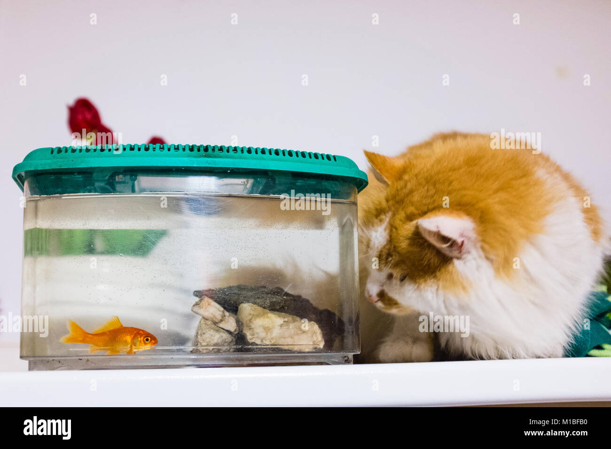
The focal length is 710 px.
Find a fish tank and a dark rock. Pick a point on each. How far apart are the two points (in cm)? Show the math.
Fish tank: pixel (189, 256), depth ≈ 60.1 cm
Dark rock: pixel (277, 305), depth ≈ 61.7 cm
Offset in the image plane ≈ 8.5 cm
Depth offset = 61.7 - 60.1 = 1.6 cm
Straight-line distance = √(offset in the image plane² + depth offset²) = √(8.5² + 1.6²) = 8.6 cm
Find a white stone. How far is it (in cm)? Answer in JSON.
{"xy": [278, 329], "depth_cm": 61.0}
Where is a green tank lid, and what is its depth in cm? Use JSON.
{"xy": [186, 161], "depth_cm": 59.8}
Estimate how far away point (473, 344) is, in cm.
77.8
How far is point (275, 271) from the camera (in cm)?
61.9
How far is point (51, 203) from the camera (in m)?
0.614
